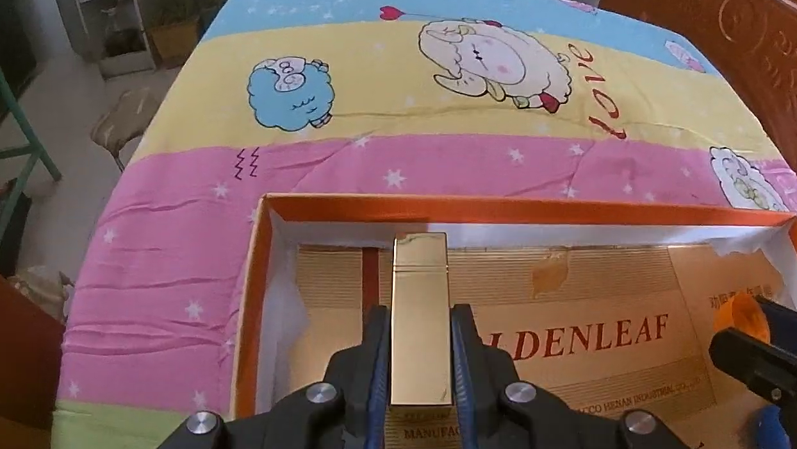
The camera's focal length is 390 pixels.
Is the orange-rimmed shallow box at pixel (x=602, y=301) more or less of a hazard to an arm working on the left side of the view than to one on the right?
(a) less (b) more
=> (a) less
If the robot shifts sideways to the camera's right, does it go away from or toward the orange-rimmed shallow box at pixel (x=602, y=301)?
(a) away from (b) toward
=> (b) toward
